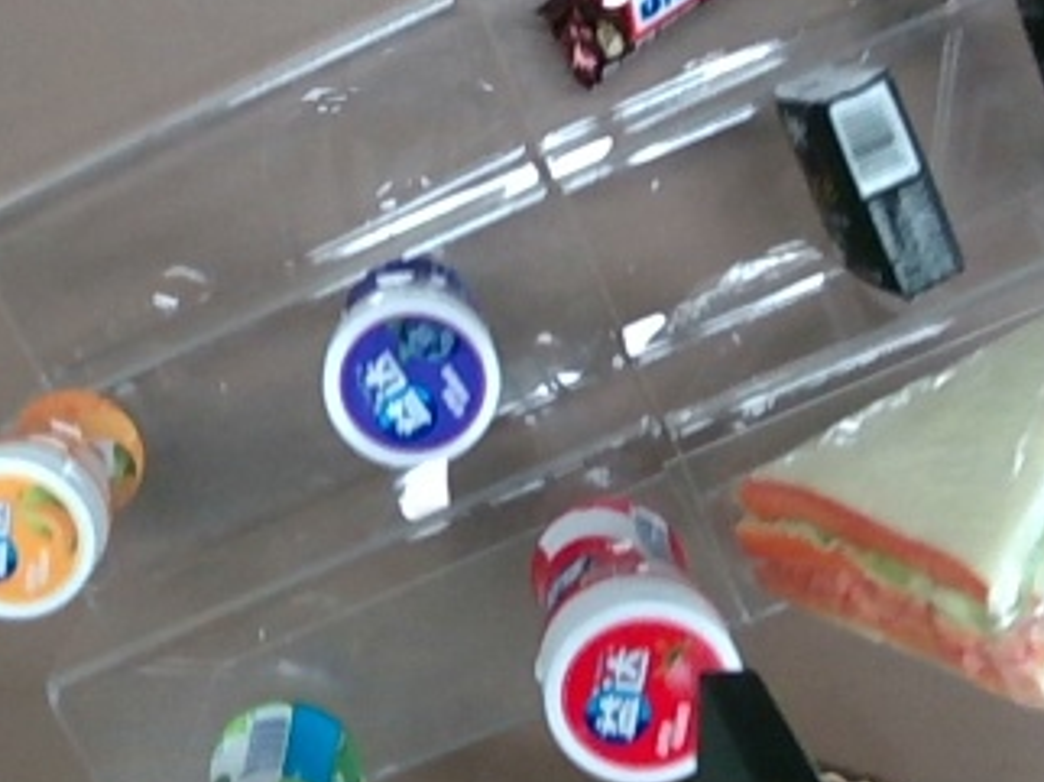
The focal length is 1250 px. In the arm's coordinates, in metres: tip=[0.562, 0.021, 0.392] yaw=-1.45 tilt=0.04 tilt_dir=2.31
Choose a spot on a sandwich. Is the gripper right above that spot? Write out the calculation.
Sandwich: at (971, 520)
Spot straight below the gripper: (414, 314)
Offset right in the picture ≈ 0.147 m
Offset up in the picture ≈ -0.046 m
Picture right, in the arm's axes = (cos(yaw), sin(yaw)) = (cos(-1.45), sin(-1.45)) = (0.121, -0.993)
Picture up, in the arm's axes = (-sin(yaw), cos(yaw)) = (0.993, 0.121)
Move = offset right × picture right + offset up × picture up = 0.147 × (0.121, -0.993) + (-0.046) × (0.993, 0.121) = (-0.028, -0.152) m
Goal = tip + move = (0.562, 0.021) + (-0.028, -0.152) = (0.534, -0.131) m
Distance to move = √((-0.028)² + (-0.152)²) = 0.155 m
Lined up (within 0.02 m)? 0.155 ≥ 0.02, so no
